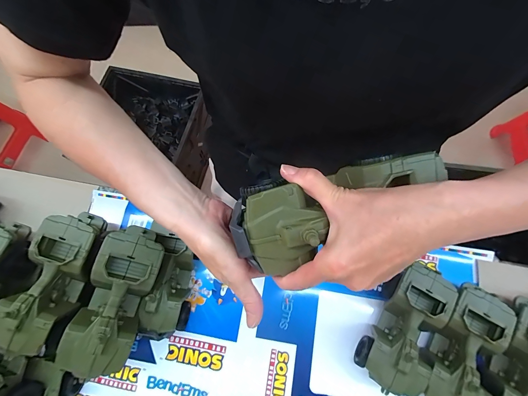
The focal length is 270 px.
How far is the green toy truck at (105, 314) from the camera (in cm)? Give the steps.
Opposite edges: (145, 228), (80, 379)
True span ≈ 22.6 cm
Span in pixels = √((145 - 80)² + (379 - 228)²) = 164 px
Depth = focal length · true span / span in pixels = 270 · 22.6 / 164 = 37.2 cm
